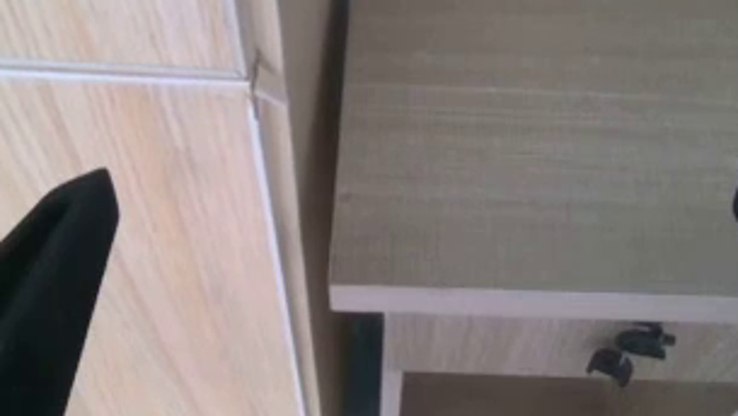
Comparing point 39,90 and point 407,49, the more distant object is point 407,49.
Point 52,39 has a depth from the camera of 12.1 inches.
Relative to point 269,279, point 693,402 is further back by 10.2 inches.
